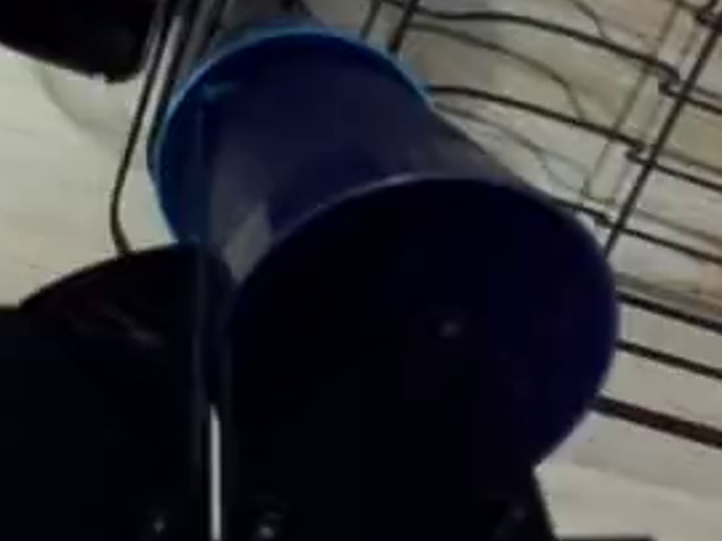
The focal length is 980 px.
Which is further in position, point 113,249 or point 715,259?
point 715,259

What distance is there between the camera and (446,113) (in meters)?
0.383

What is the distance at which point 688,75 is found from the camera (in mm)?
376

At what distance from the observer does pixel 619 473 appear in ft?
1.548

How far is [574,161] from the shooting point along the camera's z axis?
40.1 centimetres

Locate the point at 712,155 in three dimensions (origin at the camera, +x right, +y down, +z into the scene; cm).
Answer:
(13.7, -4.6, 41.0)

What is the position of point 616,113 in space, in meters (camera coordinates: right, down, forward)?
(0.097, -0.062, 0.395)

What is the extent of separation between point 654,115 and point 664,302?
83 mm

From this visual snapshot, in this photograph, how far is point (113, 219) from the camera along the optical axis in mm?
363

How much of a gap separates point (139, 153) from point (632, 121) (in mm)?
192

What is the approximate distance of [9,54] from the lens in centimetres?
34.2

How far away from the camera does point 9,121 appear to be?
1.156 feet

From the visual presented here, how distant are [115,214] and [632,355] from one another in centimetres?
22.9

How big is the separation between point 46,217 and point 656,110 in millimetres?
242

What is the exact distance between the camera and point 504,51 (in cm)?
37.6

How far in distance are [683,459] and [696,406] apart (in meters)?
0.028

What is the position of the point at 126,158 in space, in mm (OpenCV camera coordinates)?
(-89, -42, 362)

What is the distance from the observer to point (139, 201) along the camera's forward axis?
37.6 centimetres

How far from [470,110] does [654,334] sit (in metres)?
0.132
